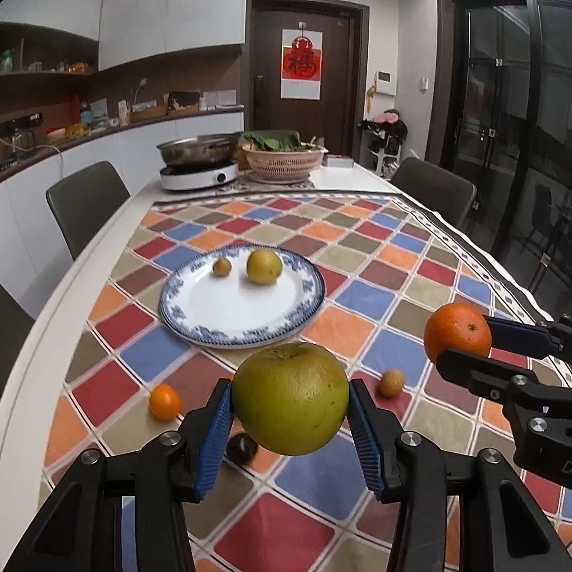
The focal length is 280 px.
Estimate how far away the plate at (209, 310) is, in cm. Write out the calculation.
Actual size ≈ 21.6 cm
Edges: (159, 300), (324, 290)
Size in pixels = √((324 − 159)² + (300 − 290)²) = 165 px
Distance from the camera = focal length × actual size / size in pixels = 280 × 21.6 / 165 = 36.7 cm
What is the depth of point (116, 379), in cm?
26.2
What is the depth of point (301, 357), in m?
0.11
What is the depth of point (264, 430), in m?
0.10
